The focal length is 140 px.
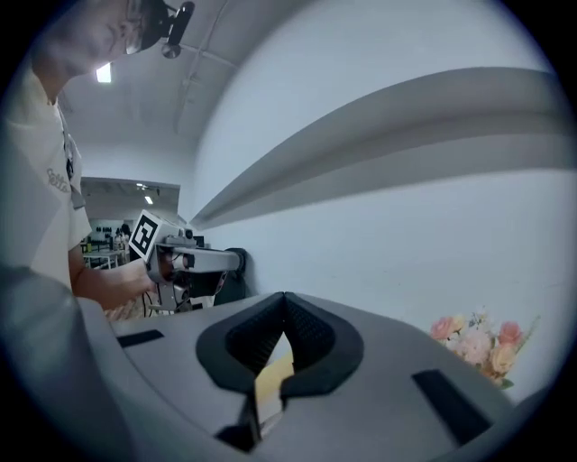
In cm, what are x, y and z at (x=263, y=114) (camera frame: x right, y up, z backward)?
(-9.6, 45.9, -44.9)

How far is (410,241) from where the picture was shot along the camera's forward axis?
0.876ft

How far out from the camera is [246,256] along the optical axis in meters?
0.838

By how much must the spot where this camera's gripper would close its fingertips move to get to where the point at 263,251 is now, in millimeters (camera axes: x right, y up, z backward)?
(-119, -67, -597)

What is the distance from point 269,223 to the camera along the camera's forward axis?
0.674 meters

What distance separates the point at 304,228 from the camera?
1.686ft

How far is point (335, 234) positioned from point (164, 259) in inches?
16.84

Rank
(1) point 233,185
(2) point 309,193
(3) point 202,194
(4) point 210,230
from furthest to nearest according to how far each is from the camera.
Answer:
(4) point 210,230 → (3) point 202,194 → (1) point 233,185 → (2) point 309,193

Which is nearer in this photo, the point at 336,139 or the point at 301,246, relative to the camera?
the point at 336,139

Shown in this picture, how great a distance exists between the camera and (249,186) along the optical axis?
2.352ft

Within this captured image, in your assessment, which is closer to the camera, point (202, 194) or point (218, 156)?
point (218, 156)

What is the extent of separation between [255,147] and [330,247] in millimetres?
457

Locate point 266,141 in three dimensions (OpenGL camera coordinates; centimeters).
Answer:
(-7.2, 29.8, -41.6)

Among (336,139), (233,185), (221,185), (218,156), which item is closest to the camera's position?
(336,139)

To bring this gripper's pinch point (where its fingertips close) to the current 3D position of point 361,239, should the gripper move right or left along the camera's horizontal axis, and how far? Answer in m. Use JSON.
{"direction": "right", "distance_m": 0.219}

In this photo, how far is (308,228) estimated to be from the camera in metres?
0.498

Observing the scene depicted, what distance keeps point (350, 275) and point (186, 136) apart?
3567 mm

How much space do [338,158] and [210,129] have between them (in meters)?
1.802

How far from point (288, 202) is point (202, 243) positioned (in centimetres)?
132.1

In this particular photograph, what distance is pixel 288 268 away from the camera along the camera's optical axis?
0.565m

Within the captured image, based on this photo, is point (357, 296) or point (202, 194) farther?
point (202, 194)

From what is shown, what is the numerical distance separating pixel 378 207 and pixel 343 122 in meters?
0.239

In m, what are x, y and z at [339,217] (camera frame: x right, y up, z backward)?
(0.163, 0.036, -0.413)

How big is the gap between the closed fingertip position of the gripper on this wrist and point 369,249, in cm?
33.3

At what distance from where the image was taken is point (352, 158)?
1.233 feet

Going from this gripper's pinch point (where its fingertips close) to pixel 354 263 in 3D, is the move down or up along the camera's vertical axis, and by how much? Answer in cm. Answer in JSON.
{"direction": "down", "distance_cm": 4.9}

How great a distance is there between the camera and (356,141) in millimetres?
348
